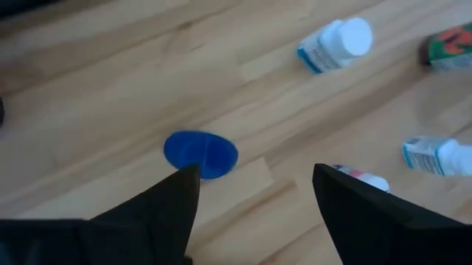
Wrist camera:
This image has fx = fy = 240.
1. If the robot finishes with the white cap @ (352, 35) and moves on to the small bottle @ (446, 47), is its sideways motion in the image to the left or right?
Right
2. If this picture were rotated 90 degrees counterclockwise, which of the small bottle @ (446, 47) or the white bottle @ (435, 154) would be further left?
The small bottle
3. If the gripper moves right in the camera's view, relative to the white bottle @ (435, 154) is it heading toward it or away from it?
Toward it
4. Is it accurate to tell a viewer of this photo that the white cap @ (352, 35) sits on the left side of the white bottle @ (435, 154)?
Yes
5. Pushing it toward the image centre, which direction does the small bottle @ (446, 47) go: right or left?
Left
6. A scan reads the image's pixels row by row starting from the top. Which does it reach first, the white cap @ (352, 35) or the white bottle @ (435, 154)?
The white cap
